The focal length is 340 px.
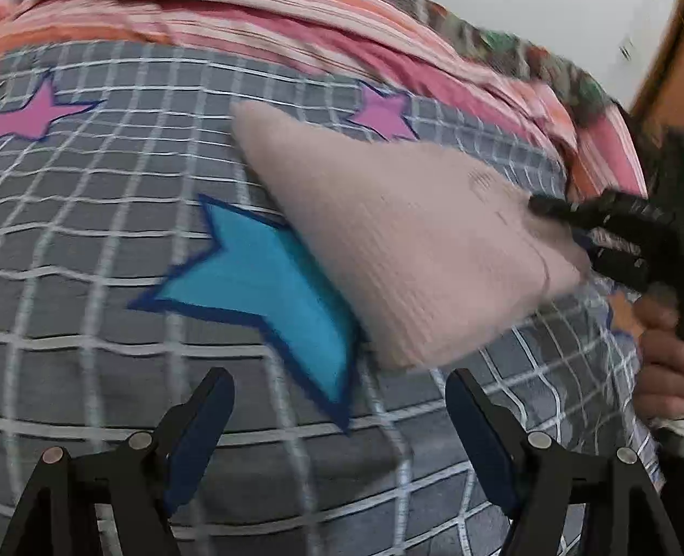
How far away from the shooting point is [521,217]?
214 mm

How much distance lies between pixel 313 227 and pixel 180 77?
0.300 meters

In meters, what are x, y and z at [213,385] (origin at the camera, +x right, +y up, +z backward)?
(-0.039, -0.032, -0.093)

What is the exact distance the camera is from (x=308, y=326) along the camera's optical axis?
0.529 feet

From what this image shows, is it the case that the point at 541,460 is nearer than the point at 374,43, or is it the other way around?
the point at 541,460

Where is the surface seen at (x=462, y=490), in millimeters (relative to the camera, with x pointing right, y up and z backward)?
(59, -104, -132)

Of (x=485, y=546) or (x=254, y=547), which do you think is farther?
(x=485, y=546)

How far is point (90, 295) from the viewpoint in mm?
125

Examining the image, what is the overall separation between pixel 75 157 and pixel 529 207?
36.3cm

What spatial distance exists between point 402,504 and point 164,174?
0.840 ft

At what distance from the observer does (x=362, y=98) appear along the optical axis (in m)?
0.413

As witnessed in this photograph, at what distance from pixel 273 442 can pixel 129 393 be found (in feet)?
0.198

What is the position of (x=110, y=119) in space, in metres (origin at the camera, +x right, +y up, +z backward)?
(-0.244, 0.170, -0.263)

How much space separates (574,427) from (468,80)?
0.538 metres

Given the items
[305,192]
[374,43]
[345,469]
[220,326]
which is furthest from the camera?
[374,43]

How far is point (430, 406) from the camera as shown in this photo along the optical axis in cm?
15.1

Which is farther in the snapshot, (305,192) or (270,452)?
(305,192)

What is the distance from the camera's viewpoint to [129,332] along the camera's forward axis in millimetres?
122

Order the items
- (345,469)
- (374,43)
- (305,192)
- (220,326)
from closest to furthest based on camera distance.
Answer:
(345,469), (220,326), (305,192), (374,43)

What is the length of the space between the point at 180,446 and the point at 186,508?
4.6cm

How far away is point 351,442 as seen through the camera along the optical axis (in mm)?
126

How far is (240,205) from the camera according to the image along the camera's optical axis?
22.0 cm

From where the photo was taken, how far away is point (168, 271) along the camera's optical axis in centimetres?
15.3
